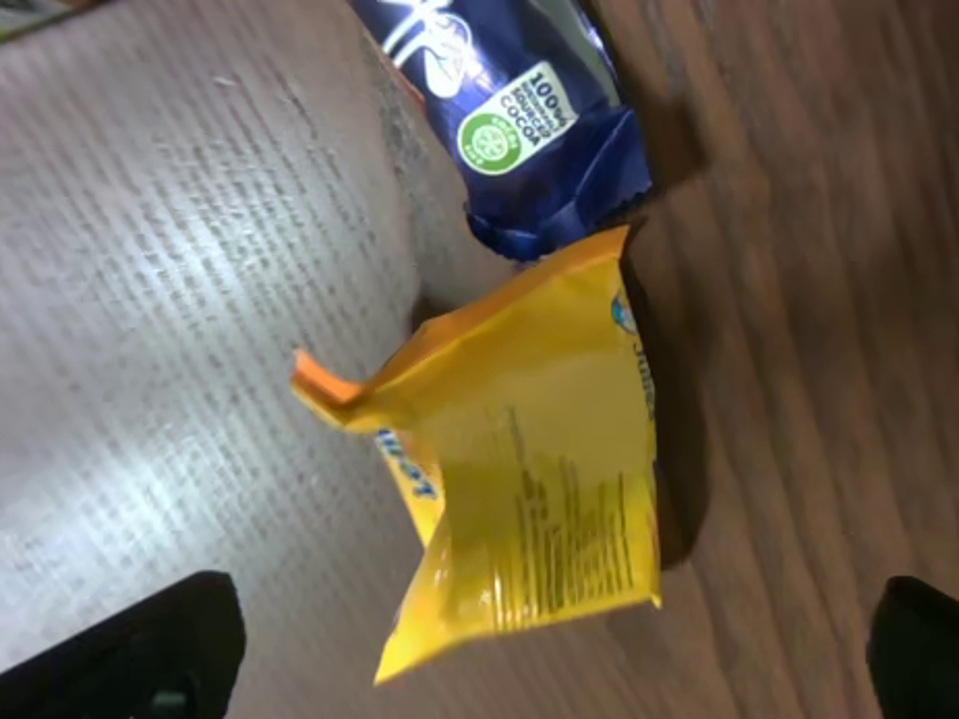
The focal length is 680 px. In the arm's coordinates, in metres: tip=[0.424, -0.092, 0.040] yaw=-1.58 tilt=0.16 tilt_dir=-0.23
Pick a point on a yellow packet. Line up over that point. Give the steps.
Yellow packet: pixel (506, 407)
Going straight down, the gripper lands at: (539, 529)
Offset right in the image ≈ -0.005 m
Offset up in the image ≈ 0.022 m
Image right, in the arm's axes = (cos(yaw), sin(yaw)) = (cos(-1.58), sin(-1.58)) = (-0.009, -1.000)
Image up, in the arm's axes = (-sin(yaw), cos(yaw)) = (1.000, -0.009)
Move = offset right × image right + offset up × image up = -0.005 × (-0.009, -1.000) + 0.022 × (1.000, -0.009) = (0.022, 0.005) m
New position = tip + move = (0.424, -0.092) + (0.022, 0.005) = (0.446, -0.087) m
Distance to move = √(0.022² + 0.005²) = 0.023 m
Lined up already (within 0.02 m)? 0.023 ≥ 0.02, so no
